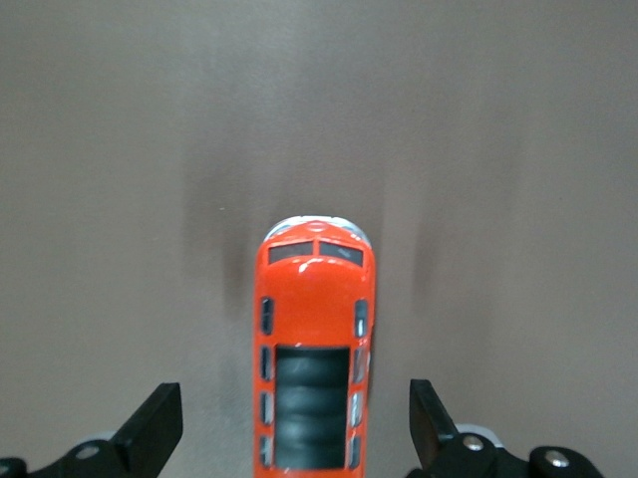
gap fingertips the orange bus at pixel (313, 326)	4 centimetres
